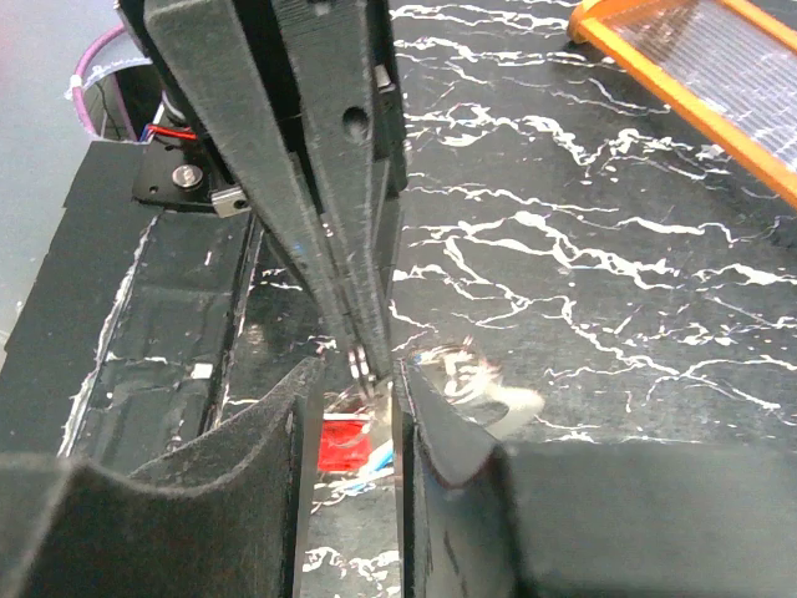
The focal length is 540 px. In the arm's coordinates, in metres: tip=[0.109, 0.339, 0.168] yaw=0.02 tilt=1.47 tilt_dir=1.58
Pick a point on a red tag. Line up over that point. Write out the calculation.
Red tag: at (344, 451)
Spot straight below the gripper: (340, 506)
Offset right in the image ~ 0.001 m
Offset up in the image ~ 0.026 m
Image right, in the arm's axes = (cos(yaw), sin(yaw)) = (cos(0.02), sin(0.02)) = (1.000, 0.020)
Image up, in the arm's axes = (-sin(yaw), cos(yaw)) = (-0.020, 1.000)
Move = offset right * image right + offset up * image up = 0.001 * (1.000, 0.020) + 0.026 * (-0.020, 1.000) = (0.000, 0.026) m
New position = tip + move = (0.109, 0.339) + (0.000, 0.026) = (0.109, 0.365) m
Length of the move = sqrt(0.000**2 + 0.026**2) = 0.026 m
Lined up before moving (within 0.02 m)? 0.026 >= 0.02, so no
